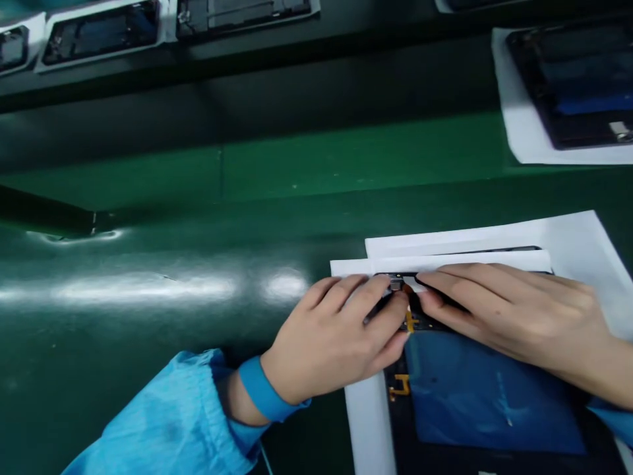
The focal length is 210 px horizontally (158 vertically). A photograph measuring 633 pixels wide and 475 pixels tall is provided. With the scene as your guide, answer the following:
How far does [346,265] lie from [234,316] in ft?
0.46

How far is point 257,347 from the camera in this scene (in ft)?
0.69

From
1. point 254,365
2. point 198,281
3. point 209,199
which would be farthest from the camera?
point 209,199

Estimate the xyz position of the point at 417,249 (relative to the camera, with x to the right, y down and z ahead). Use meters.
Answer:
(0.102, 0.016, 0.231)

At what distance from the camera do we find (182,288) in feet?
0.76

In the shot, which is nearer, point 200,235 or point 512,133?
point 200,235

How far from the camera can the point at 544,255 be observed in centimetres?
22.6

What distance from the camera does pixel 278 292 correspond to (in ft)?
0.74

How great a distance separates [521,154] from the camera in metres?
0.27

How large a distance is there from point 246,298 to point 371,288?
133mm

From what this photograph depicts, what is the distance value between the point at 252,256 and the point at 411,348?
0.20 meters

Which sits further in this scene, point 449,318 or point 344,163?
point 344,163

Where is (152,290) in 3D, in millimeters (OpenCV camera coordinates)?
(-195, 84, 230)

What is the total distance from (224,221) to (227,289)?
10.8cm

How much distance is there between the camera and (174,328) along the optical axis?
21.7 centimetres

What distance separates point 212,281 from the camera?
0.759ft

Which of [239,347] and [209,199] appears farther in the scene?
[209,199]

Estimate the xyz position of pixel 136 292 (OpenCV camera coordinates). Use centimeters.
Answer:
(-21.6, 8.8, 23.0)

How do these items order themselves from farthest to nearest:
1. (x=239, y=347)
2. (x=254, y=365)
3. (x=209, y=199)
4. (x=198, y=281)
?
(x=209, y=199) → (x=198, y=281) → (x=239, y=347) → (x=254, y=365)

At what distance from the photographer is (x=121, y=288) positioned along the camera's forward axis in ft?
0.76

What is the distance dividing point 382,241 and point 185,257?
0.757 ft

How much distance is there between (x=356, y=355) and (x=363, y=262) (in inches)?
4.36

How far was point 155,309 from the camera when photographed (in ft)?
0.73
